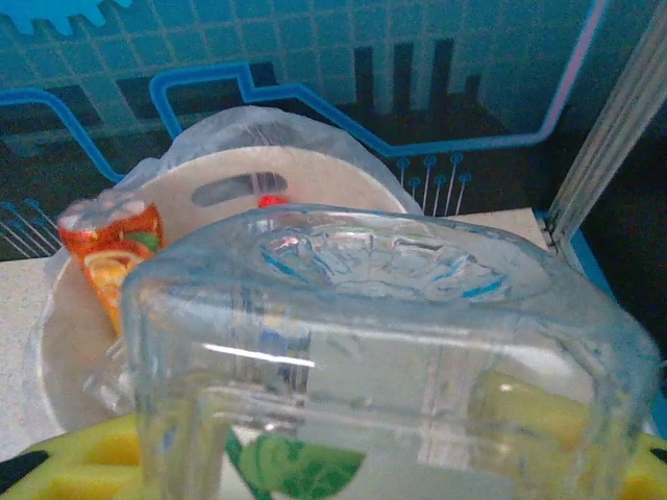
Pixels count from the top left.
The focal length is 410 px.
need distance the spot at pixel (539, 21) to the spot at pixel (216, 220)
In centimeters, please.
38.5 cm
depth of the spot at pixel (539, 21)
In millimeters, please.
414 mm
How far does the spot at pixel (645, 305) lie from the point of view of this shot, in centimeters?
50.8 cm
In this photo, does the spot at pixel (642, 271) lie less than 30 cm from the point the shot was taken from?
no
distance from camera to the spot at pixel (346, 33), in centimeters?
41.6 cm
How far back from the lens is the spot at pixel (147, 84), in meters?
0.450 m
